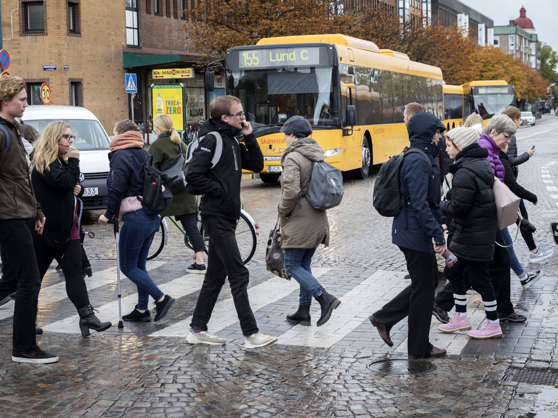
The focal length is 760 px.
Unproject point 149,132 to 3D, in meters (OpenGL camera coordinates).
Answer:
(-6.33, 3.75, -37.24)

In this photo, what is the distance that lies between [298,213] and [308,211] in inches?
3.3

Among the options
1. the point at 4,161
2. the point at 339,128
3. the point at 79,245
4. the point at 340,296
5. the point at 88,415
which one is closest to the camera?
the point at 88,415

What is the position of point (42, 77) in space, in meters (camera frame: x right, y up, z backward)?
(-10.15, 5.63, -32.74)

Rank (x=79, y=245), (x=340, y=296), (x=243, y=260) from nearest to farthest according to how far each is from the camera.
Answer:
(x=79, y=245) < (x=340, y=296) < (x=243, y=260)

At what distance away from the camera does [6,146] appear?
5.14m

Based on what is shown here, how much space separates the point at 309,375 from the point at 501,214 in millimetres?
1866

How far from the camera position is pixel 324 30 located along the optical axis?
100 ft

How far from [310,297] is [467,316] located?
4.31ft

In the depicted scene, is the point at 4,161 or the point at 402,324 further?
the point at 402,324

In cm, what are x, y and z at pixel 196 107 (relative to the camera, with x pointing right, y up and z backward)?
(-451, 557, -4158)

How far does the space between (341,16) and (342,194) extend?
2942cm

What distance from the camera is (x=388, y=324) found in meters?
5.64

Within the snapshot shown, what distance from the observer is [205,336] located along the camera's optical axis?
5.83 meters

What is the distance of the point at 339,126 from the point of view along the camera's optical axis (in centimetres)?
1835

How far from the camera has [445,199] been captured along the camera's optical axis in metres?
6.88

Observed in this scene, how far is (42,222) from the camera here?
18.5ft

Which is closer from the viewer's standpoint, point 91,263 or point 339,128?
point 91,263

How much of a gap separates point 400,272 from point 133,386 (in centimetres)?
440

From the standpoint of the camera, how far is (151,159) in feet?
22.4

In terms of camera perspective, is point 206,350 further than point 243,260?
No

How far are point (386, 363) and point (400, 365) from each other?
11cm

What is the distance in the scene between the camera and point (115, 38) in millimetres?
35696
